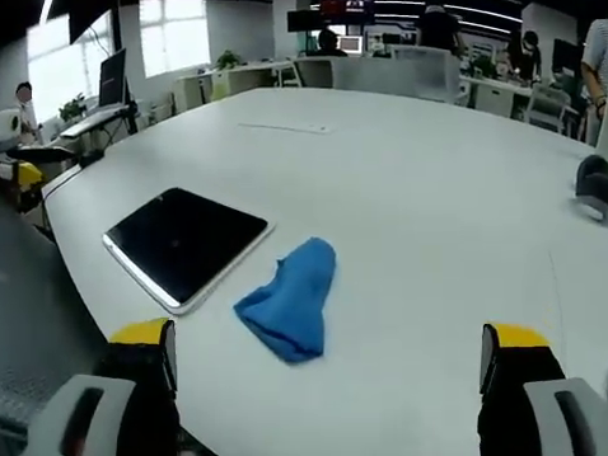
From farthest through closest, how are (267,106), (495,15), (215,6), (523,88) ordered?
(215,6) → (495,15) → (523,88) → (267,106)

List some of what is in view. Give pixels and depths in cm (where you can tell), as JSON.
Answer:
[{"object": "grey mesh chair", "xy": [8, 316]}, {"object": "crumpled blue cleaning cloth", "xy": [290, 299], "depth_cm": 21.4}, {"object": "dark rectangular mirror", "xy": [185, 243]}, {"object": "white table", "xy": [452, 228], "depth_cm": 30.3}]

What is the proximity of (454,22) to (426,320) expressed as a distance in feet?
8.772

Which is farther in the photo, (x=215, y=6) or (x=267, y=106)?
(x=215, y=6)

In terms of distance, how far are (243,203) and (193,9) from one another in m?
5.482

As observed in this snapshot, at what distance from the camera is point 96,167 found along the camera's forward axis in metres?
0.597

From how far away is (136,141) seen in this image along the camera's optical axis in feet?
2.427

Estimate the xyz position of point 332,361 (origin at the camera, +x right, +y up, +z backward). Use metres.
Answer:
(0.021, -0.105, -0.190)

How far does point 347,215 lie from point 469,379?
24.1cm

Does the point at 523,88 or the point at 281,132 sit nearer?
the point at 281,132

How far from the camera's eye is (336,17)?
2.257 m

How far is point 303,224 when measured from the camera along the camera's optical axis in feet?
1.085

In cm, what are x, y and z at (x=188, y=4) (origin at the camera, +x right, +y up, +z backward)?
(-224.9, 410.6, -334.5)

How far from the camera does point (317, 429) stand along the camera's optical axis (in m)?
0.146

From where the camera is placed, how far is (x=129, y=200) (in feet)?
1.362

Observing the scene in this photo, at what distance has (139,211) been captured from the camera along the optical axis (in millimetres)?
372

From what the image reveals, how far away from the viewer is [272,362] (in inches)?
7.53

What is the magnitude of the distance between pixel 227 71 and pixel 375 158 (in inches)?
140.08
